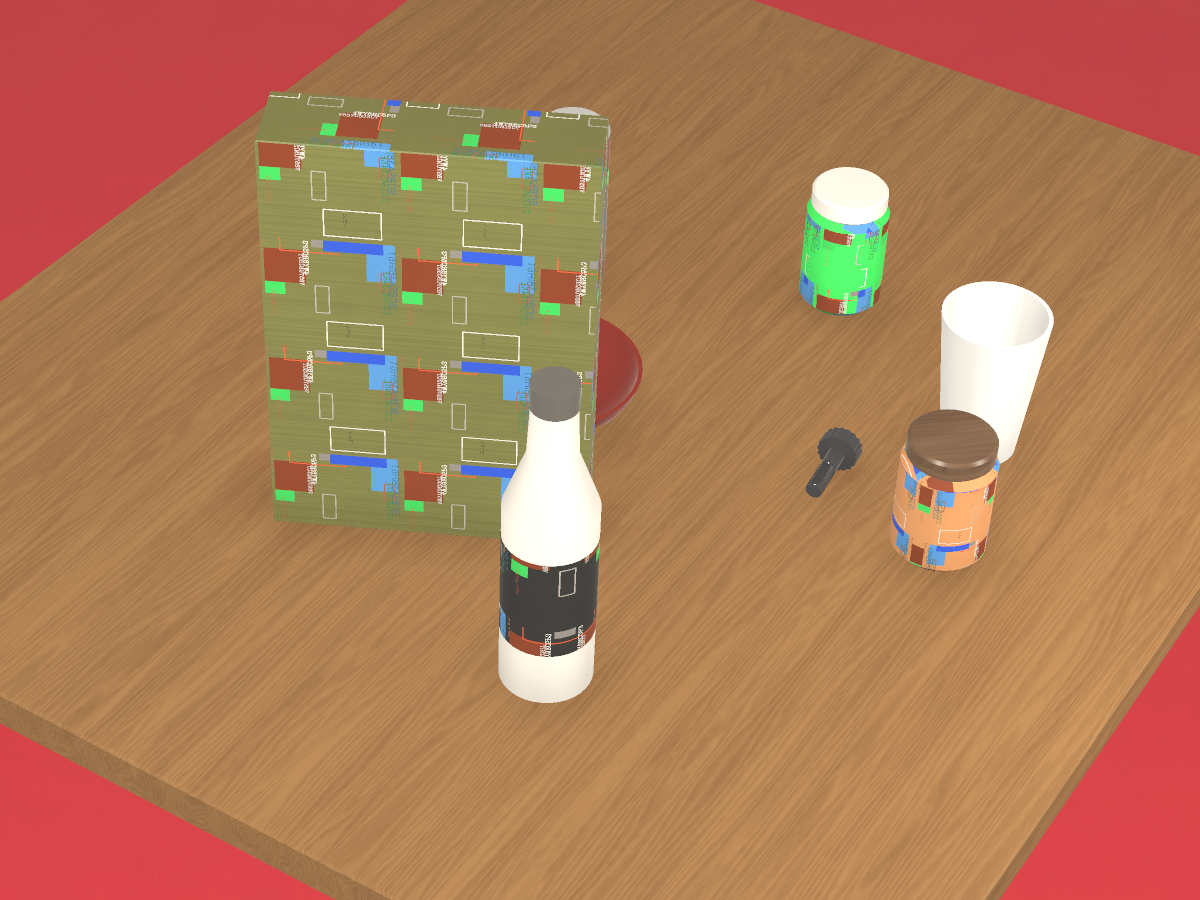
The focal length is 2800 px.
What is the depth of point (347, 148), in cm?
166.2
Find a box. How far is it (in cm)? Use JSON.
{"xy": [421, 300], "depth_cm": 173.0}
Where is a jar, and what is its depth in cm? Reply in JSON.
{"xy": [845, 241], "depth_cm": 200.3}
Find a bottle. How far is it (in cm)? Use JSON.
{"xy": [549, 551], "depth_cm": 165.7}
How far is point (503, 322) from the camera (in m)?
1.736
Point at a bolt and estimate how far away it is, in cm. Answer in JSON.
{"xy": [834, 458], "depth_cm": 189.8}
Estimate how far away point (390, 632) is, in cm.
178.1
